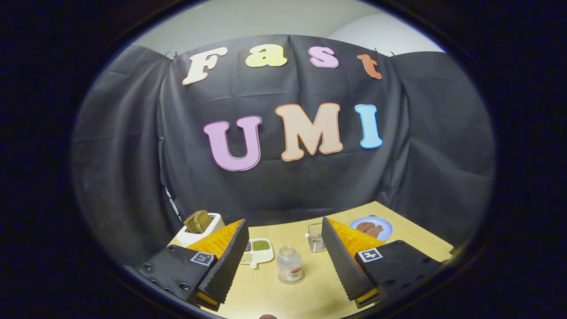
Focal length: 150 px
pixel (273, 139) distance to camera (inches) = 26.8
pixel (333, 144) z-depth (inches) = 28.3
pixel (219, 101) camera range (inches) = 24.5
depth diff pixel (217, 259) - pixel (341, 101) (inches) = -24.9
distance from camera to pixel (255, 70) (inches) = 24.2
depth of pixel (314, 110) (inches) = 26.9
